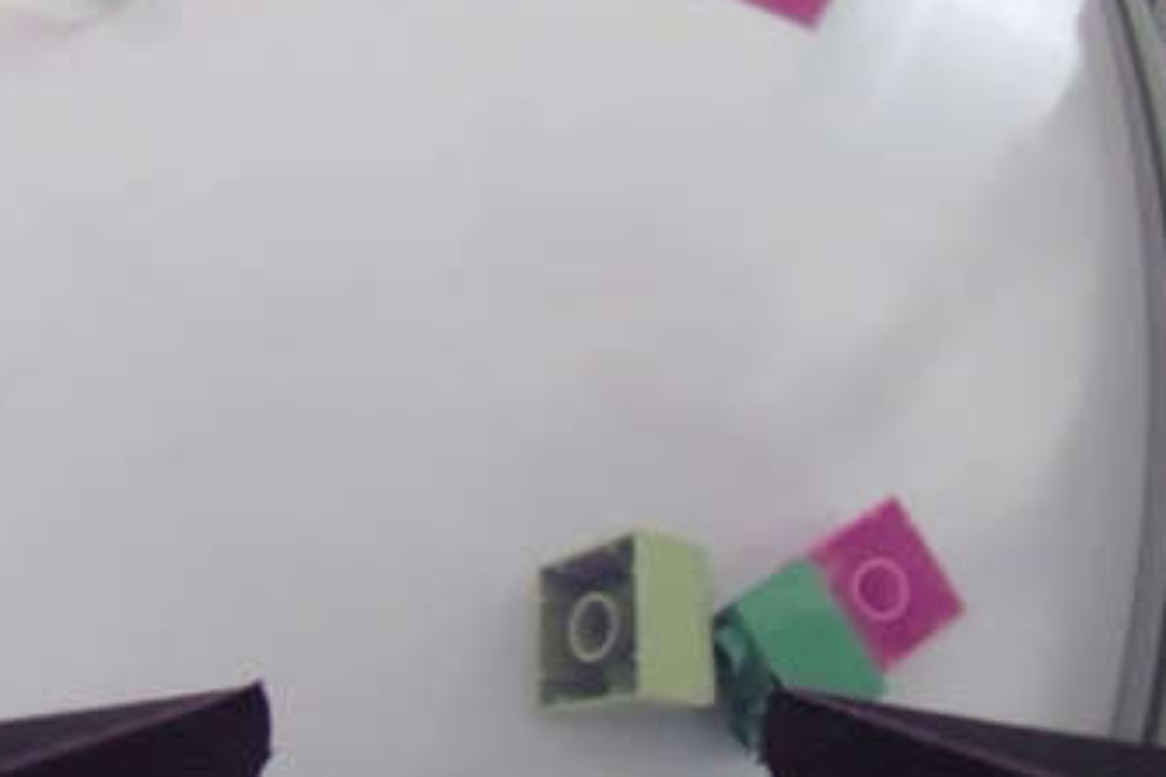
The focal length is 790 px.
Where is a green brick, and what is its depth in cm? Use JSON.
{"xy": [628, 589], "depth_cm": 14.6}
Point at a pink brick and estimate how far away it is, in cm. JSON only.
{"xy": [901, 607], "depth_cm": 15.4}
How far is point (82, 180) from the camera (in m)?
0.221
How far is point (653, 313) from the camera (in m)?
0.203
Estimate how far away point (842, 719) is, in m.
0.083
